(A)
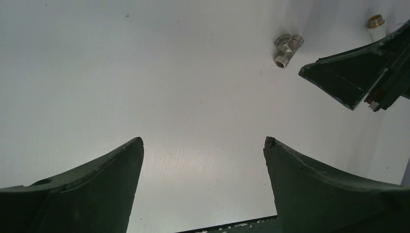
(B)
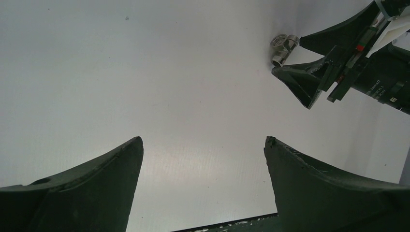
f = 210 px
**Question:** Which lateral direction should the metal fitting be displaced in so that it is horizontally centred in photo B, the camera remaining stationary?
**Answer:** left

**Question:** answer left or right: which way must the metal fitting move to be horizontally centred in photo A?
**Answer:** left

